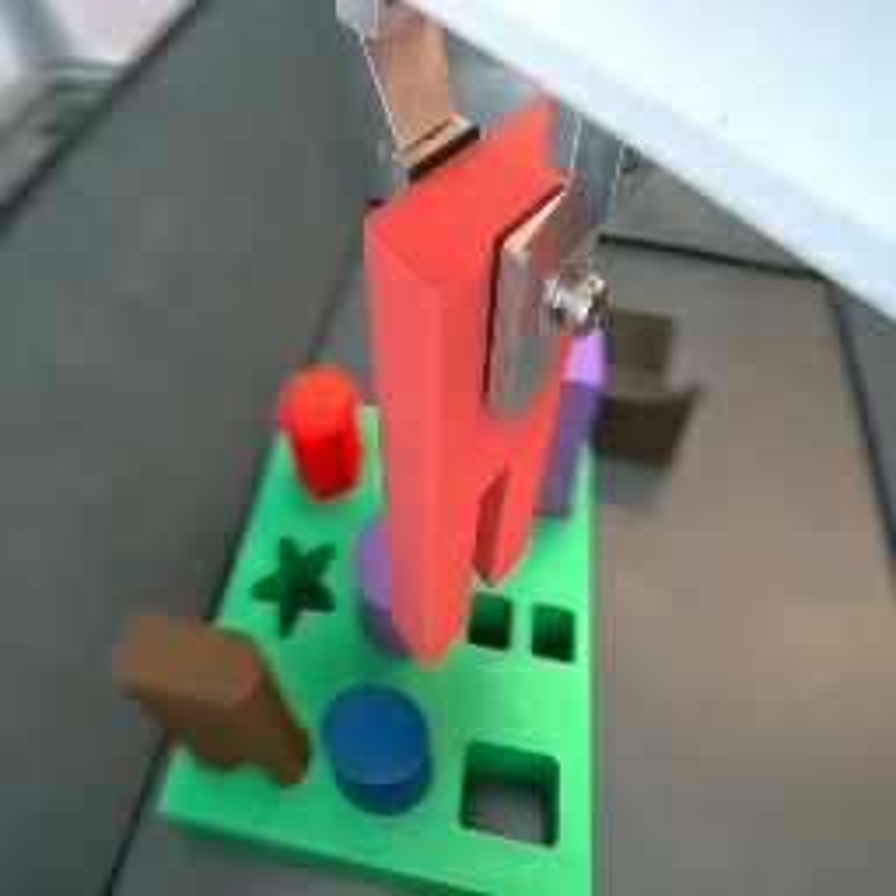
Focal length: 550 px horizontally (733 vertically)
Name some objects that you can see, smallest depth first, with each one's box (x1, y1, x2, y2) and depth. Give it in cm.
1. brown block: [112, 612, 308, 784]; 22.0 cm
2. purple block: [536, 332, 606, 518]; 30.2 cm
3. purple block: [354, 511, 410, 658]; 30.7 cm
4. green shape sorting board: [161, 410, 595, 896]; 31.7 cm

